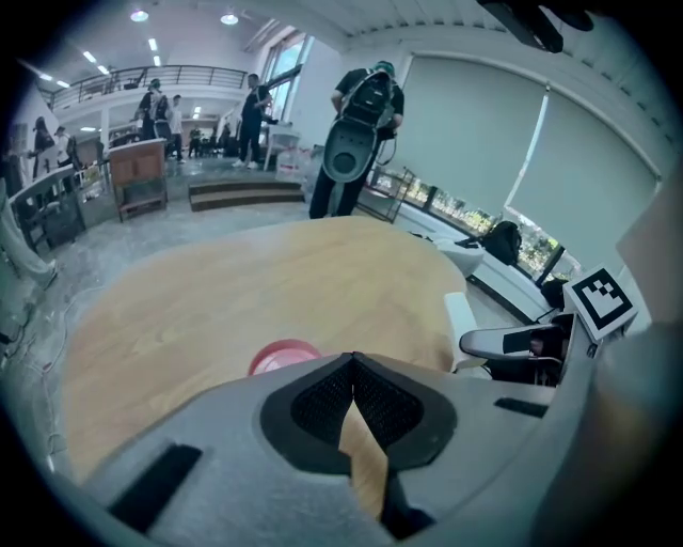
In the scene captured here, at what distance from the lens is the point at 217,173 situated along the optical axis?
1.65 m

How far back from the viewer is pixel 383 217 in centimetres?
191.6

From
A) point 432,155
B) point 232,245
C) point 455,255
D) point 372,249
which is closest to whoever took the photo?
point 232,245

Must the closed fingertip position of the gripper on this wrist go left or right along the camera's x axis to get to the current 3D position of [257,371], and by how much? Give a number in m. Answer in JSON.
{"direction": "left", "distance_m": 0.098}

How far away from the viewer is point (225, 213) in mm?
1337

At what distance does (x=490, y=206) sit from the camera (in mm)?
1293

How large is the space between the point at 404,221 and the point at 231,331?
6.471 ft

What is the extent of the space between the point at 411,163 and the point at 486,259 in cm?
140.5

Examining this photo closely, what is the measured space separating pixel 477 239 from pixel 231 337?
2.13 meters

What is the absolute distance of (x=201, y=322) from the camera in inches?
6.06

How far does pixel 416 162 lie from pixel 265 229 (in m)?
2.06

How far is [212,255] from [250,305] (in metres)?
0.14

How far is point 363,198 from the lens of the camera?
208.7cm

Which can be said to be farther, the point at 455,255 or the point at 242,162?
the point at 242,162

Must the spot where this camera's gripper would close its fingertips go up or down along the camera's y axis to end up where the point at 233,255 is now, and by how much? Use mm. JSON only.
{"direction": "up", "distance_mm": 84}

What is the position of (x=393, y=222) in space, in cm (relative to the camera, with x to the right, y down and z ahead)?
(58.8, -62.2, 190.7)

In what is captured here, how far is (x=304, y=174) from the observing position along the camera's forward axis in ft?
6.95

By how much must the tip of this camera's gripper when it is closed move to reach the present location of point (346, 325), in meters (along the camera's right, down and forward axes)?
(-0.007, 0.020, 0.108)

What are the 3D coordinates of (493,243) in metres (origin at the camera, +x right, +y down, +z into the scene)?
(1.515, -0.305, 1.293)

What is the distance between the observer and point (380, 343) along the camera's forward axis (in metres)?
0.21

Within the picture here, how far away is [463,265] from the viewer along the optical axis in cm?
93.8

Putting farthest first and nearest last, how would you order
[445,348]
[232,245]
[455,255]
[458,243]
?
[458,243]
[455,255]
[232,245]
[445,348]

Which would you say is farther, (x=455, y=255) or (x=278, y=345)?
(x=455, y=255)

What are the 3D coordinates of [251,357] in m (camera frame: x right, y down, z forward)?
(-0.103, 0.092, 0.148)

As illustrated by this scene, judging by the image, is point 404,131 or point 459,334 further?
point 404,131

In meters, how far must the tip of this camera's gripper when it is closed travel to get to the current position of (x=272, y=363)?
0.10

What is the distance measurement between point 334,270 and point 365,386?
240 millimetres
